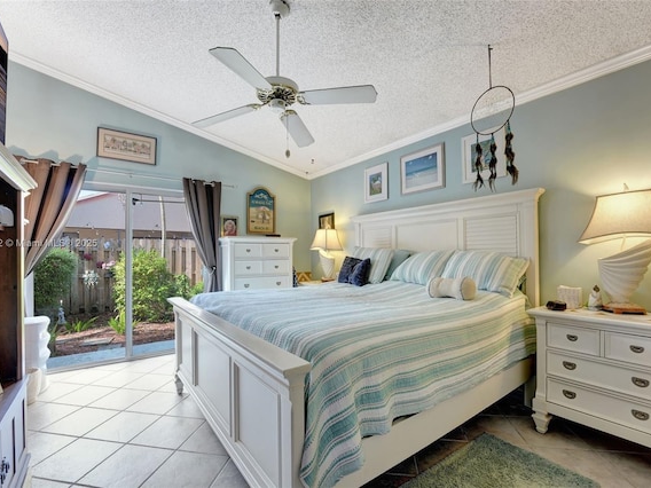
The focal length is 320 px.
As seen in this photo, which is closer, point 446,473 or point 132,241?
point 446,473

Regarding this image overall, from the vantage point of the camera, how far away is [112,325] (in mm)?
3552

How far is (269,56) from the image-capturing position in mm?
2517

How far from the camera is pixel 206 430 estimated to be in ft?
7.00

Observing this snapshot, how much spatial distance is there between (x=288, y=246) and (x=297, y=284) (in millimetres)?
570

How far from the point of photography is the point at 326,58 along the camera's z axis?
2454 millimetres

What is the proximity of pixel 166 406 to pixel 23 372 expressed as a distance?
1.22 meters

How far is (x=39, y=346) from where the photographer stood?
8.77 feet

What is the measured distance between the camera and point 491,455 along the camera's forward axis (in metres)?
1.86

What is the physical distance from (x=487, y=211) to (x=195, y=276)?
3.40 meters

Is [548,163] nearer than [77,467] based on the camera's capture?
No

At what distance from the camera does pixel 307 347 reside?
1302 mm

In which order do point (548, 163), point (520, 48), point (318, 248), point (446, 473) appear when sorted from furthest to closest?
point (318, 248)
point (548, 163)
point (520, 48)
point (446, 473)

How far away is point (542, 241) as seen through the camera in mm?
2582

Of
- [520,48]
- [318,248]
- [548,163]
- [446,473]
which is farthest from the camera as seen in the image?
[318,248]

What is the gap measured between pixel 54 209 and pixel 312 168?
316cm

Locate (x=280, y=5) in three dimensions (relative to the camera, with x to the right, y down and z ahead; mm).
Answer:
(-282, -1471, 1958)

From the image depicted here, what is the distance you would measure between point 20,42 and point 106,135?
94 centimetres

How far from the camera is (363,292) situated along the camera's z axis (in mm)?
2658

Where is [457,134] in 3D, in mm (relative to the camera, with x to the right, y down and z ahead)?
(1291, -1071, 3161)

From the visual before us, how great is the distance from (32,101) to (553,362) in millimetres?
4926

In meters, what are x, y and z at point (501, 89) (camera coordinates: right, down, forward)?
(1.42, -1.24, 2.62)
